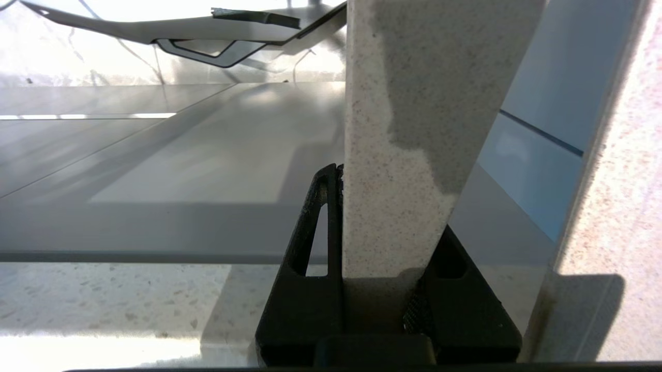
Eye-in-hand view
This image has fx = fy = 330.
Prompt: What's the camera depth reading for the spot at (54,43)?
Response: approximately 0.844m

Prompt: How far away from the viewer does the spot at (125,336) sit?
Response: approximately 0.112m

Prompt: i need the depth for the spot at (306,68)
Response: approximately 0.818m

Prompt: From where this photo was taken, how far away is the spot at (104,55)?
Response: approximately 0.854m

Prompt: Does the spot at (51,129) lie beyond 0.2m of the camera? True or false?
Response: true

